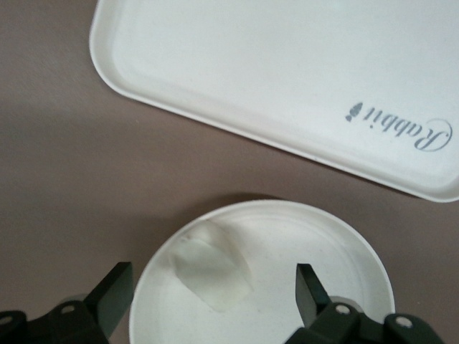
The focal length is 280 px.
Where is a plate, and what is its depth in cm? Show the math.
Position in the image: (329, 258)
Edge pixels: (143, 271), (386, 271)
Span in pixels = 386 - 143 = 243 px
Actual span ≈ 18.1 cm
Distance = focal length × actual span / span in pixels = 280 × 18.1 / 243 = 20.9 cm
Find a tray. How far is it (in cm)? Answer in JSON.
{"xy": [287, 79], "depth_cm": 20.3}
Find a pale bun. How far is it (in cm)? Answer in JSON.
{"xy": [215, 271], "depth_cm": 20.1}
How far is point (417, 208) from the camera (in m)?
0.226
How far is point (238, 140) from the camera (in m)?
0.211
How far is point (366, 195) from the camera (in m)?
0.222
